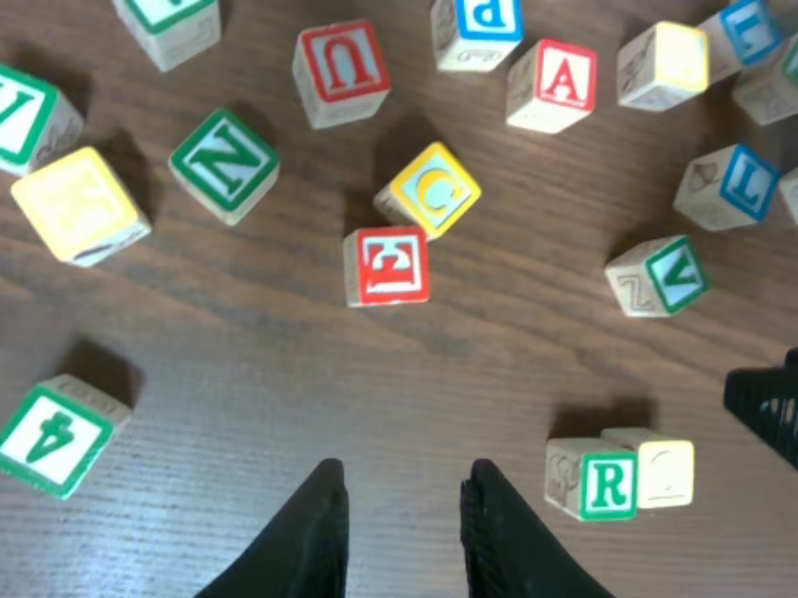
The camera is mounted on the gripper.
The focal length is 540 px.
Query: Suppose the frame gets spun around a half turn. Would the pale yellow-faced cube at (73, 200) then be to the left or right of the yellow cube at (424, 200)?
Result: right
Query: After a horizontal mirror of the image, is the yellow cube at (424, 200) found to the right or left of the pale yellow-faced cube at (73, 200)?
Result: left
